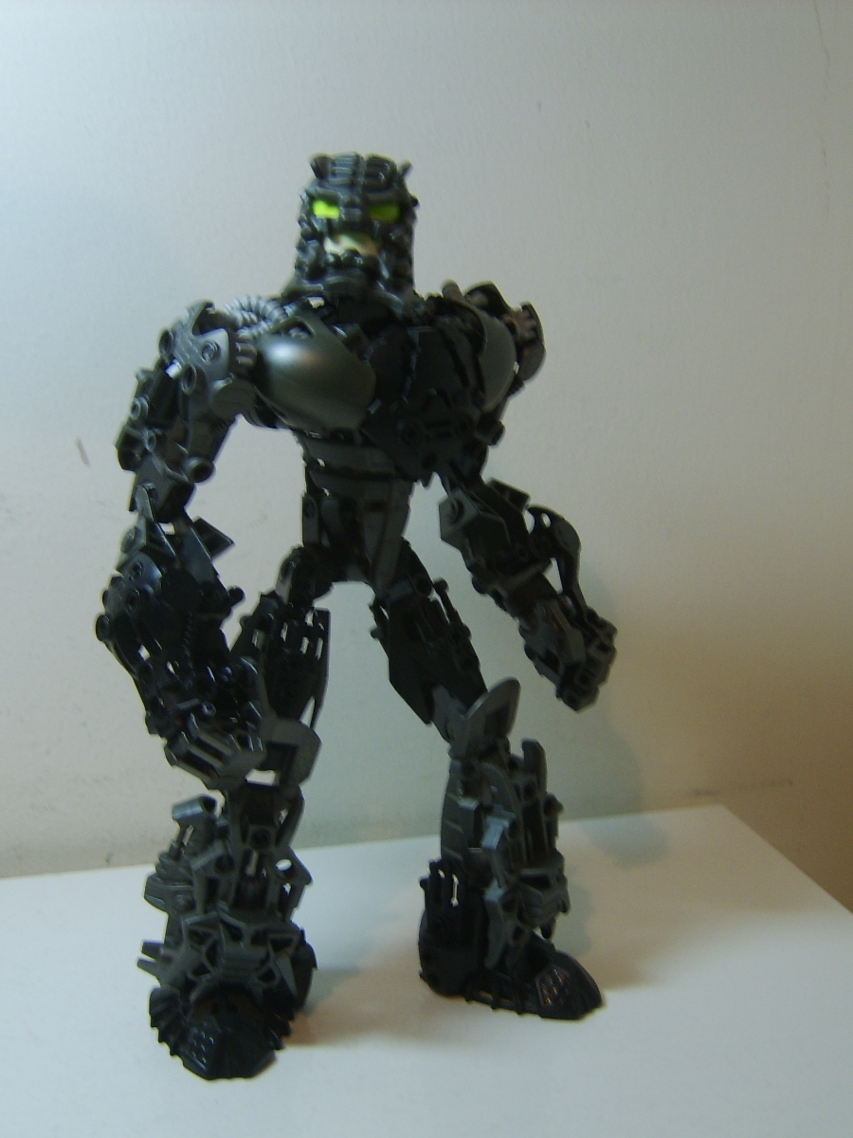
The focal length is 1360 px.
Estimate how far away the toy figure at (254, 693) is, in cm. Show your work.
Edges: (341, 152), (457, 996)
Physical size ≈ 26.5 cm
Apparent size = √((457 − 341)² + (996 − 152)²) = 852 px
Depth = focal length × physical size / apparent size = 1360 × 26.5 / 852 = 42.3 cm
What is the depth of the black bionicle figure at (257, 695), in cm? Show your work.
Edges: (338, 157), (444, 995)
Physical size ≈ 26.3 cm
Apparent size = √((444 − 338)² + (995 − 157)²) = 845 px
Depth = focal length × physical size / apparent size = 1360 × 26.3 / 845 = 42.3 cm
